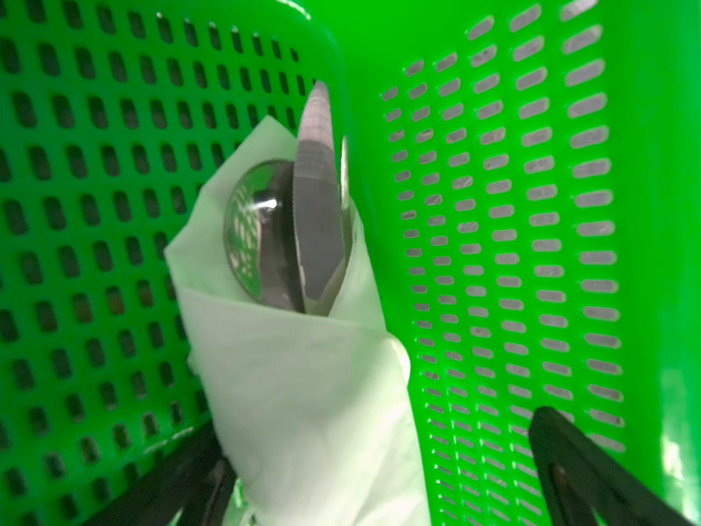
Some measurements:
The in-plane displacement between the gripper axis and the basket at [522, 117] amounts to 4.2 cm to the right and 8.3 cm up.
